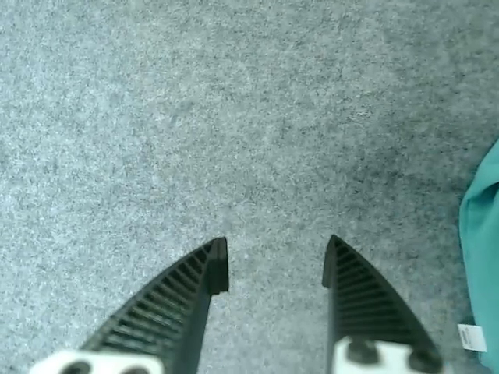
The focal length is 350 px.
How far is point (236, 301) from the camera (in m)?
0.240
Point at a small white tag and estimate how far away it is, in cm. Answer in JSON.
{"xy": [472, 336], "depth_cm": 20.5}
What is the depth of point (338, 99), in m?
0.236
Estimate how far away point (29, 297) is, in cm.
27.3
